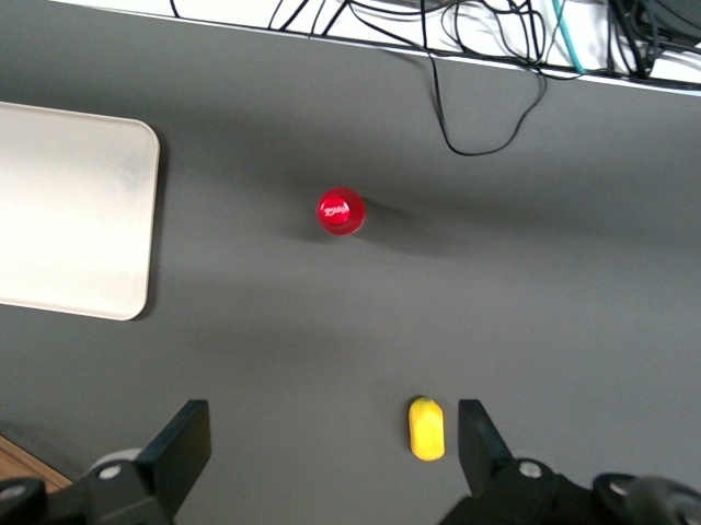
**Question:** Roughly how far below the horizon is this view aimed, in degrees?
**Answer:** About 84 deg.

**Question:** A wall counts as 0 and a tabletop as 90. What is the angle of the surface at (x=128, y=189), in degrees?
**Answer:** About 89 deg.

